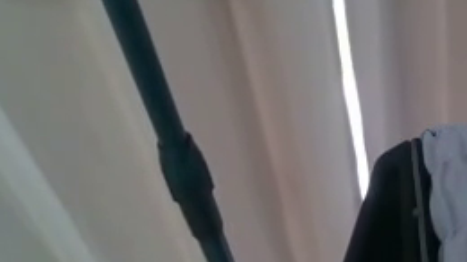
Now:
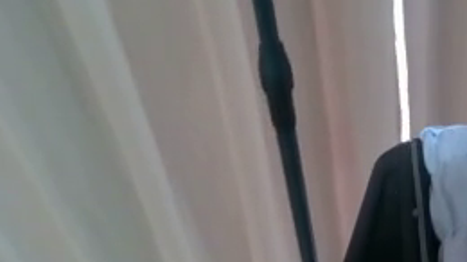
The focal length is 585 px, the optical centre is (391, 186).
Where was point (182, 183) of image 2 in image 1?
[104, 247]
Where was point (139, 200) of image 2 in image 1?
out of view
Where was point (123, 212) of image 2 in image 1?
out of view
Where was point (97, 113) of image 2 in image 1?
out of view
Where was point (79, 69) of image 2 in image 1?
out of view
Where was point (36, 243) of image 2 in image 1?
out of view
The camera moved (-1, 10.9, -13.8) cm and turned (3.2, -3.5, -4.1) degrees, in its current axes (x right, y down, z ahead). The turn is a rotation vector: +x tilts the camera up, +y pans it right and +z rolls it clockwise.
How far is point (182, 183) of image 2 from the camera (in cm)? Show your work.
Match in image 1: (104, 247)
Lens distortion: small
Corrected for the turn = (104, 247) rotated by (-3.2, 3.5, 4.1) degrees = (141, 259)
Disparity in y = 259 − 183 = 76 px
Pixels from centre = 259 − 186 = 73 px
Depth = (focal length × move down − pixels from centre × move ahead) ÷ disparity = (585 × 10.9 − 73 × (-13.8)) ÷ 76 = (6376.5 − (-1007.4)) ÷ 76 = 7383.9 ÷ 76 = 97.2 cm
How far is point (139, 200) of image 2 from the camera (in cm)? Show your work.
Match in image 1: out of view, so can't triangulate
Estimated depth ≈ 100.8 cm
